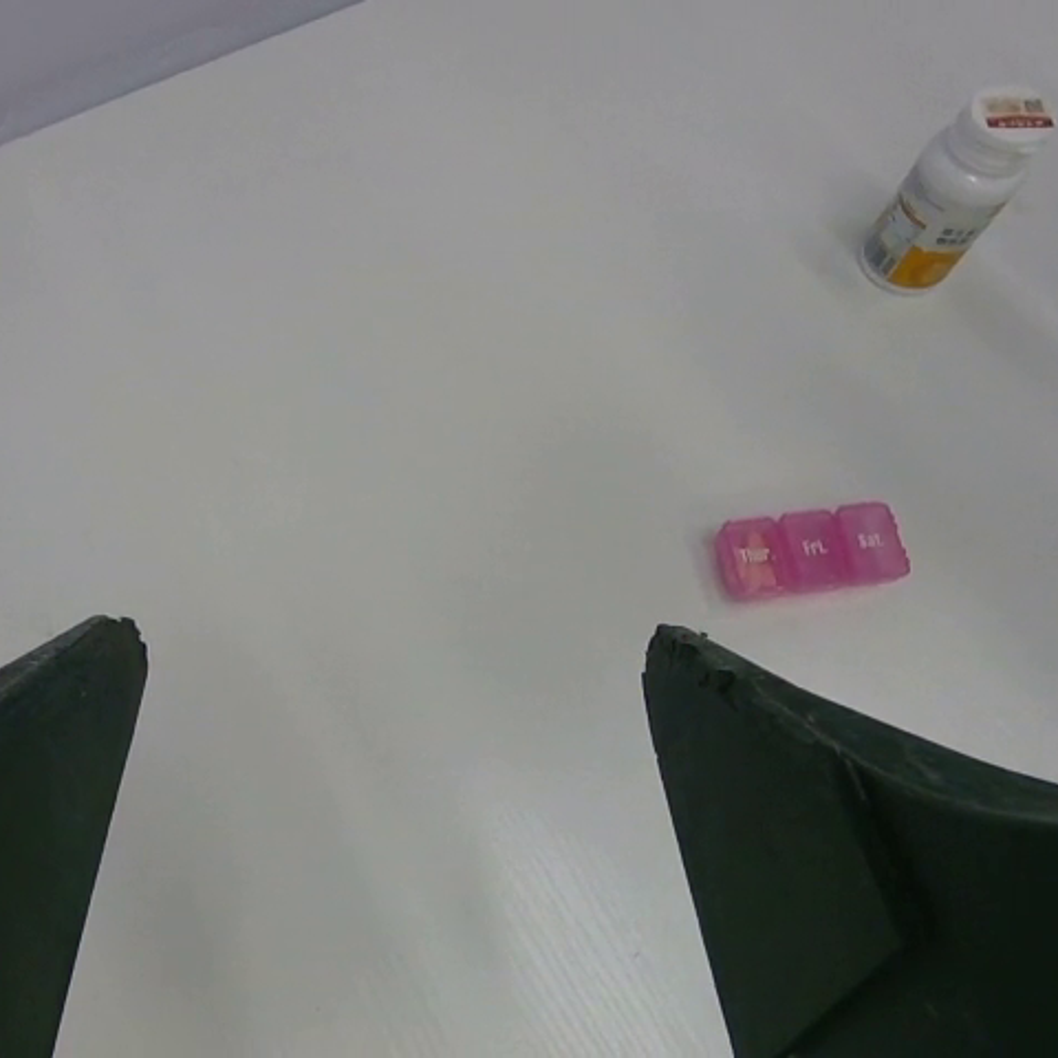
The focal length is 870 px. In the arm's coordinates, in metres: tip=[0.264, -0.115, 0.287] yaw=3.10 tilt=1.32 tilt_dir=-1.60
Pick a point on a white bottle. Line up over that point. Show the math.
White bottle: pixel (968, 170)
Going straight down, the gripper lands at: (420, 826)
Error right in the picture ~ 0.275 m
Error up in the picture ~ 0.294 m
Picture right, in the arm's axes = (cos(yaw), sin(yaw)) = (cos(3.10), sin(3.10)) = (-0.999, 0.042)
Picture up, in the arm's axes = (-sin(yaw), cos(yaw)) = (-0.042, -0.999)
Move = error right * picture right + error up * picture up = 0.275 * (-0.999, 0.042) + 0.294 * (-0.042, -0.999) = (-0.287, -0.282) m
Goal = tip + move = (0.264, -0.115) + (-0.287, -0.282) = (-0.023, -0.397) m
Distance to move = sqrt((-0.287)**2 + (-0.282)**2) = 0.402 m
Already lined up (within 0.02 m)? 0.402 >= 0.02, so no
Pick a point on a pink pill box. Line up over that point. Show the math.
Pink pill box: pixel (796, 552)
Going straight down, the gripper lands at: (420, 826)
Error right in the picture ~ 0.182 m
Error up in the picture ~ 0.121 m
Picture right, in the arm's axes = (cos(yaw), sin(yaw)) = (cos(3.10), sin(3.10)) = (-0.999, 0.042)
Picture up, in the arm's axes = (-sin(yaw), cos(yaw)) = (-0.042, -0.999)
Move = error right * picture right + error up * picture up = 0.182 * (-0.999, 0.042) + 0.121 * (-0.042, -0.999) = (-0.187, -0.113) m
Goal = tip + move = (0.264, -0.115) + (-0.187, -0.113) = (0.077, -0.228) m
Distance to move = sqrt((-0.187)**2 + (-0.113)**2) = 0.218 m
Already lined up (within 0.02 m)? 0.218 >= 0.02, so no
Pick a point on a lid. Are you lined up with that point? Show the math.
Lid: pixel (1008, 120)
Going straight down, the gripper lands at: (420, 826)
Error right in the picture ~ 0.284 m
Error up in the picture ~ 0.302 m
Picture right, in the arm's axes = (cos(yaw), sin(yaw)) = (cos(3.10), sin(3.10)) = (-0.999, 0.042)
Picture up, in the arm's axes = (-sin(yaw), cos(yaw)) = (-0.042, -0.999)
Move = error right * picture right + error up * picture up = 0.284 * (-0.999, 0.042) + 0.302 * (-0.042, -0.999) = (-0.296, -0.290) m
Goal = tip + move = (0.264, -0.115) + (-0.296, -0.290) = (-0.032, -0.405) m
Distance to move = sqrt((-0.296)**2 + (-0.290)**2) = 0.414 m
Lined up (within 0.02 m)? 0.414 >= 0.02, so no
